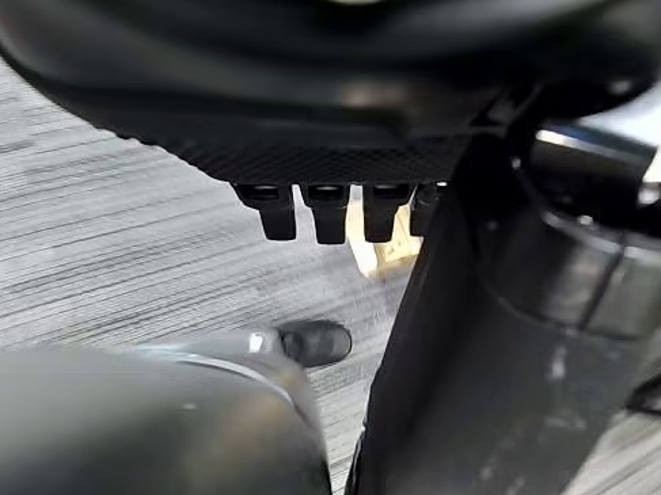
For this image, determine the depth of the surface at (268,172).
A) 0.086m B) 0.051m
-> A) 0.086m
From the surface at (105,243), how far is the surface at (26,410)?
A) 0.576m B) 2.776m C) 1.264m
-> A) 0.576m
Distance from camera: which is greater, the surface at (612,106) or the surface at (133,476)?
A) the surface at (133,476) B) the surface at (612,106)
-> A) the surface at (133,476)
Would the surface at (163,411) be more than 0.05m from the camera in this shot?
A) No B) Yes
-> B) Yes
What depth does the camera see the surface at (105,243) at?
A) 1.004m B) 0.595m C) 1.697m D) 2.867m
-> B) 0.595m
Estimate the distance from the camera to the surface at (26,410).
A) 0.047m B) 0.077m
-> B) 0.077m
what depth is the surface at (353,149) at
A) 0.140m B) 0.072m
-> B) 0.072m
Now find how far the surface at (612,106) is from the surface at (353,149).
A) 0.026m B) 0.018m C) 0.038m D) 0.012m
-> C) 0.038m
